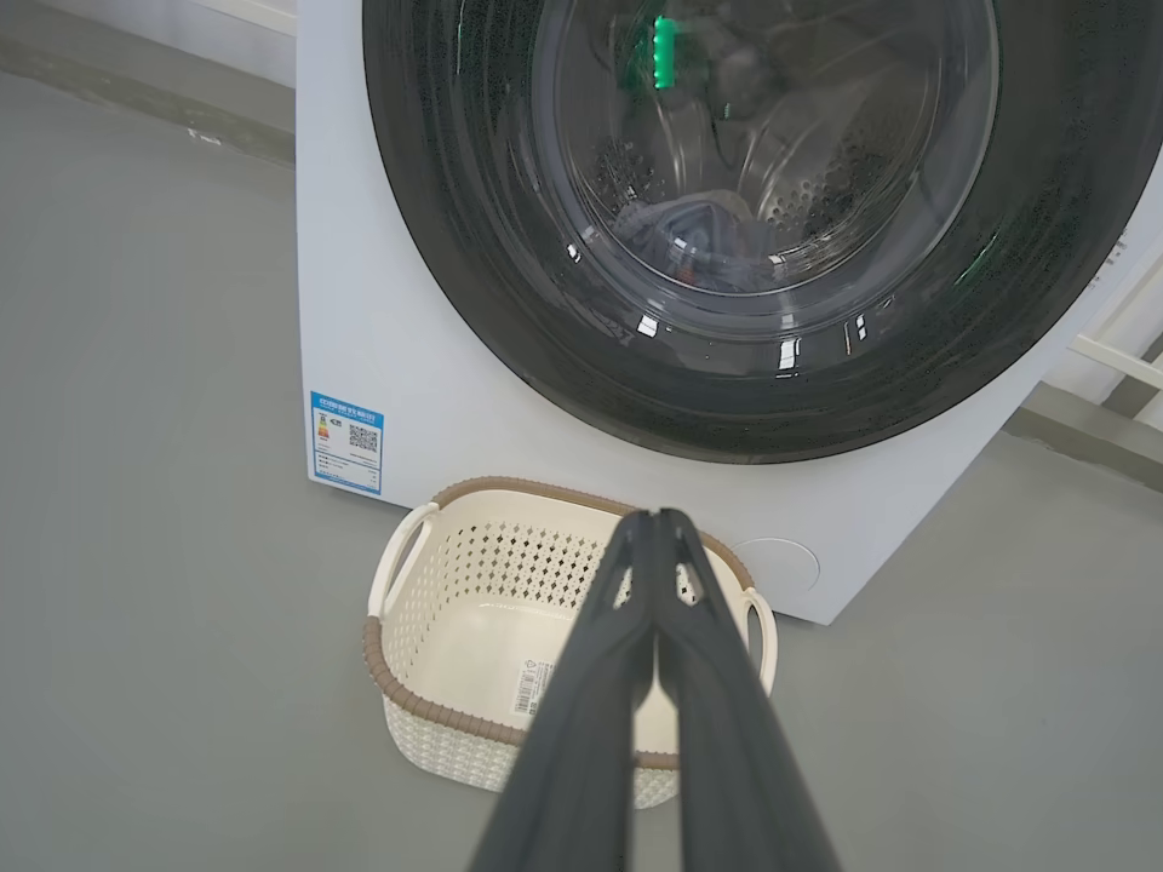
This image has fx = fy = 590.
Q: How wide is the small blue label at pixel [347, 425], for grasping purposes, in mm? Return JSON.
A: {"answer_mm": 65}
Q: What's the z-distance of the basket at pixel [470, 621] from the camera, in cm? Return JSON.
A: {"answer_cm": 52.7}
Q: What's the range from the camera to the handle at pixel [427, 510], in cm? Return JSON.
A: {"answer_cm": 44.0}
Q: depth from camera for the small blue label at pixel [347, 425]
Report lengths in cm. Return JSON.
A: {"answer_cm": 52.1}
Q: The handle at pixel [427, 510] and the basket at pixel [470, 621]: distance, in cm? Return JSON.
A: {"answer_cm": 14.2}
